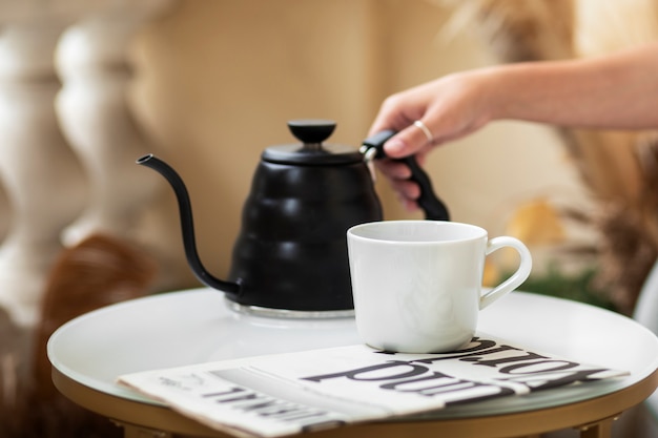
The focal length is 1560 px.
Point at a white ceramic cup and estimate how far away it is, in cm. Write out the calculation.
Pixel: (423, 282)
Edges: (353, 294), (530, 265)
Size in the image = √((530 − 353)² + (294 − 265)²) = 179 px
Physical size ≈ 14.2 cm
Distance from the camera = focal length × physical size ÷ size in the image = 1560 × 14.2 ÷ 179 = 123.8 cm
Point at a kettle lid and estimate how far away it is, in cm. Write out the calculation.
Pixel: (312, 146)
Edges: (265, 149), (362, 154)
Size in the image = √((362 − 265)² + (154 − 149)²) = 97 px
Physical size ≈ 8.5 cm
Distance from the camera = focal length × physical size ÷ size in the image = 1560 × 8.5 ÷ 97 = 136.7 cm
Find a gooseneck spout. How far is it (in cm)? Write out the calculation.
Pixel: (187, 225)
Edges: (151, 153), (227, 293)
Size in the image = √((227 − 151)² + (293 − 153)²) = 159 px
Physical size ≈ 13.9 cm
Distance from the camera = focal length × physical size ÷ size in the image = 1560 × 13.9 ÷ 159 = 136.4 cm
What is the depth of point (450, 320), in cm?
123.8
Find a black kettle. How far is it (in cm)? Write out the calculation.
Pixel: (296, 223)
Edges: (214, 288), (391, 134)
Size in the image = √((391 − 214)² + (288 − 134)²) = 235 px
Physical size ≈ 20.3 cm
Distance from the camera = focal length × physical size ÷ size in the image = 1560 × 20.3 ÷ 235 = 134.8 cm
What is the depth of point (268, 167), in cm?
137.2
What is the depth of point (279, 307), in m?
1.350
